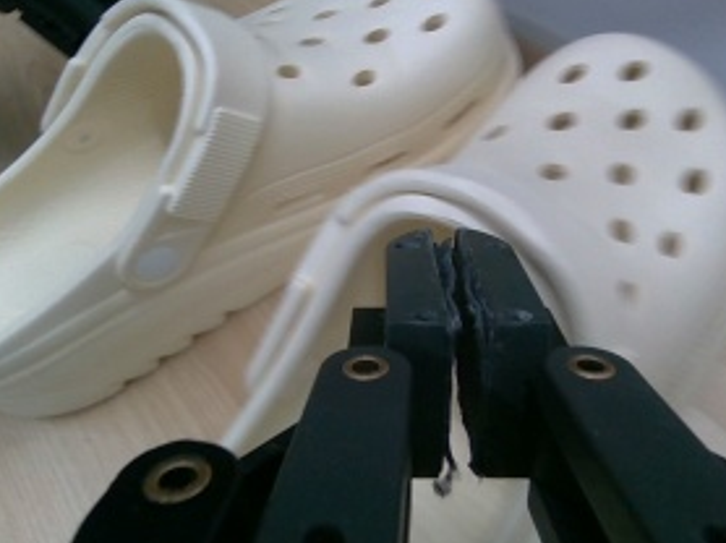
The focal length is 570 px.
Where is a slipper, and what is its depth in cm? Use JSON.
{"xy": [220, 124], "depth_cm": 17.1}
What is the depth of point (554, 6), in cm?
27.7
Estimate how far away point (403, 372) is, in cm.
7.1
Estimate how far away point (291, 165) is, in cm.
19.6
